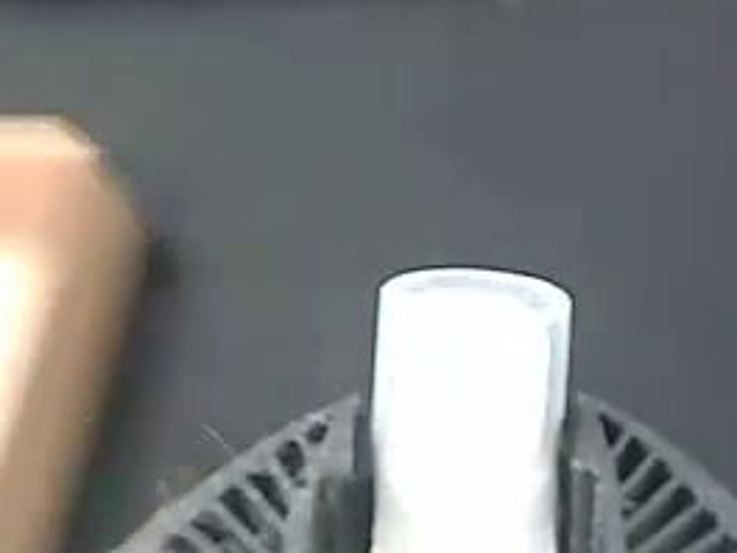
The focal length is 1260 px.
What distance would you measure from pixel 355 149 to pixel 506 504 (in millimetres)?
363

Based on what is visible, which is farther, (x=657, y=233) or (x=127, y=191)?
(x=127, y=191)

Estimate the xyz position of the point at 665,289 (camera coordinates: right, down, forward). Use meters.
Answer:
(0.100, 0.004, 0.420)

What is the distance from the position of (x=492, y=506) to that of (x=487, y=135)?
0.352m

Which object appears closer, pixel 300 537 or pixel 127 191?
pixel 300 537

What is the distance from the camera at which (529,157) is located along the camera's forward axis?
46.0 centimetres

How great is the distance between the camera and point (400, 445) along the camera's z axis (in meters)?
0.129

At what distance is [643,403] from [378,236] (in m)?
0.117

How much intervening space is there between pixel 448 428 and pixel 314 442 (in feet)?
0.045

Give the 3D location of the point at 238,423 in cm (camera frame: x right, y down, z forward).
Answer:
(-4.3, 4.9, 43.5)

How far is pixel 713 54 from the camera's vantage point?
462mm

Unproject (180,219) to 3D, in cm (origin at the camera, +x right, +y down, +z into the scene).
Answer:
(-7.0, -2.2, 48.7)

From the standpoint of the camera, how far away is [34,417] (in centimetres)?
42.0

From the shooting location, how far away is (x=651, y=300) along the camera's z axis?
1.374 feet

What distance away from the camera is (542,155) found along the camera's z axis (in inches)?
18.07

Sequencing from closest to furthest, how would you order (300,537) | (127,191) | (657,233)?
(300,537) < (657,233) < (127,191)

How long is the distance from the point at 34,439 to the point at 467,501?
315mm

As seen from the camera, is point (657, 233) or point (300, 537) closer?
point (300, 537)

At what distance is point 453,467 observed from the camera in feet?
0.417

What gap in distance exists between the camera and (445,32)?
50.1 centimetres

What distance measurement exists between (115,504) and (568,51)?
9.07 inches

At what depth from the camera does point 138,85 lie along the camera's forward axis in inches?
20.87

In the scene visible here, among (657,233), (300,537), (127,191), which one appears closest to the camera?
(300,537)
